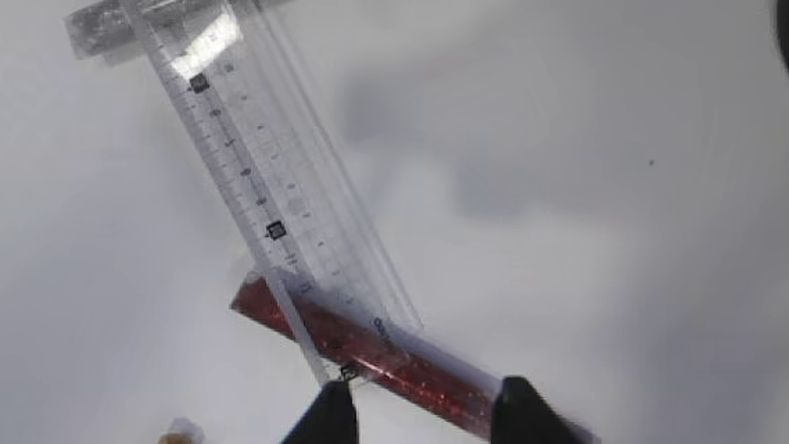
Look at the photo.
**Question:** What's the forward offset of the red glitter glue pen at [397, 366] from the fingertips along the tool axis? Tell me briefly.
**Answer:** That'd be 8.6 centimeters.

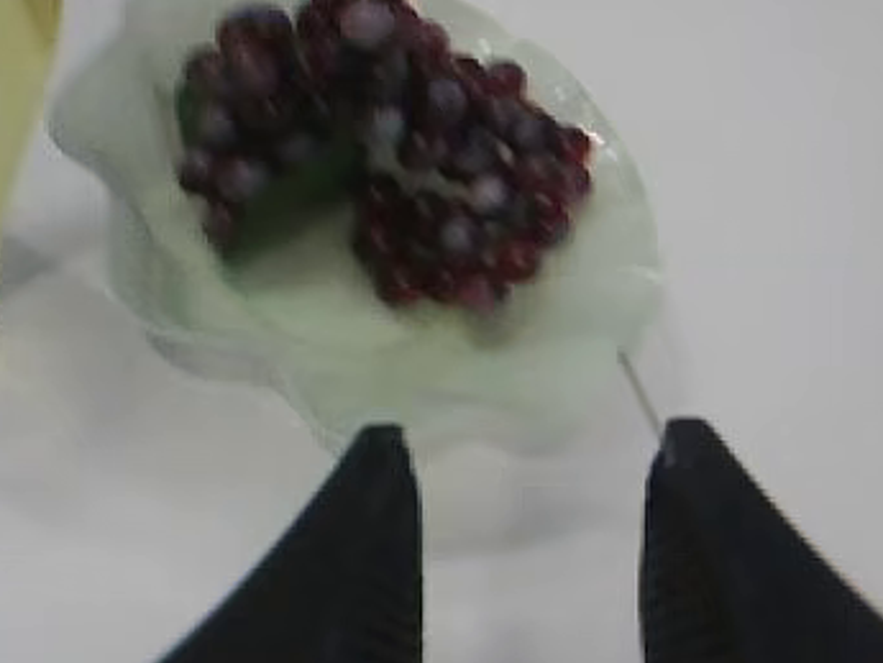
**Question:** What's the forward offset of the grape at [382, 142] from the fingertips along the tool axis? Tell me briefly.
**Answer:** That'd be 31.5 centimeters.

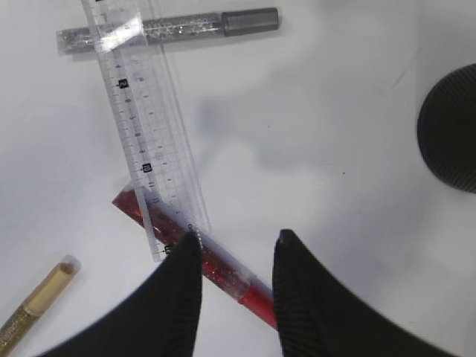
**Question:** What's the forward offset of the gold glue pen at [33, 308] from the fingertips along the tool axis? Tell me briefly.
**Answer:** That'd be 6.9 centimeters.

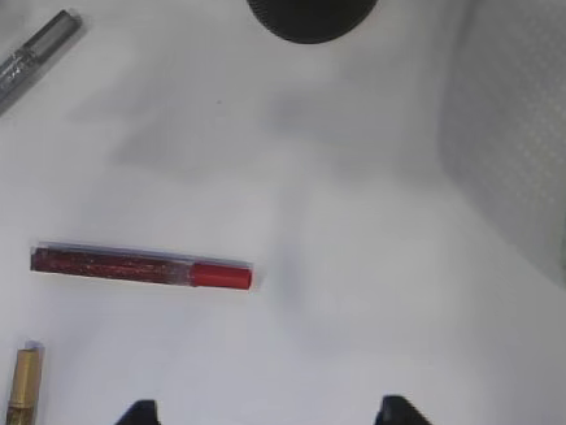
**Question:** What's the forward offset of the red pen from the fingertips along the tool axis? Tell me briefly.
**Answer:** That'd be 23.2 centimeters.

